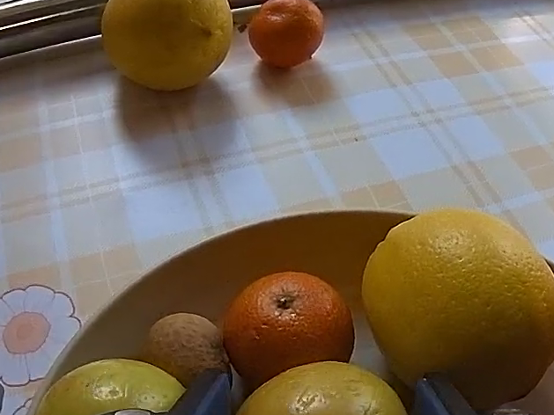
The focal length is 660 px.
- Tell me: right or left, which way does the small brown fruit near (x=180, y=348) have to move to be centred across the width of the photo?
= right
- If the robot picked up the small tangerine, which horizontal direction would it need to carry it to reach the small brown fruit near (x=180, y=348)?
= left
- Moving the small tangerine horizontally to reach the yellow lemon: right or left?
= left
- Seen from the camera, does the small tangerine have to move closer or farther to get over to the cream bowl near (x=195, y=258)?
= closer
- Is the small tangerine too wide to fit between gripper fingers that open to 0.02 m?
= Yes.
